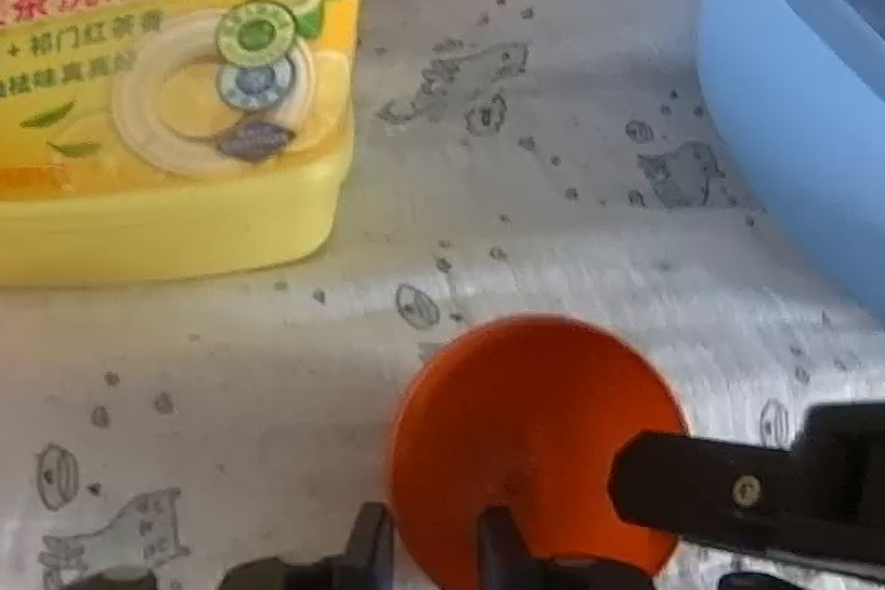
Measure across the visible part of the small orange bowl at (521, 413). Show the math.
Actual span ≈ 6.3 cm
Opposite edges: (389, 484), (686, 425)
Span in pixels = √((686 - 389)² + (484 - 425)²) = 303 px
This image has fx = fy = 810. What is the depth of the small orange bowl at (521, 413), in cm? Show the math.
Distance from the camera = focal length · actual span / span in pixels = 810 · 6.3 / 303 = 16.8 cm
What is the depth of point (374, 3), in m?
0.266
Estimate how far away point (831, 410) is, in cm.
8.9
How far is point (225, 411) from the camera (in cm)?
19.6
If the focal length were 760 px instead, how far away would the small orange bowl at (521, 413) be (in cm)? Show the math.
Distance from the camera = focal length · actual span / span in pixels = 760 · 6.3 / 303 = 15.8 cm
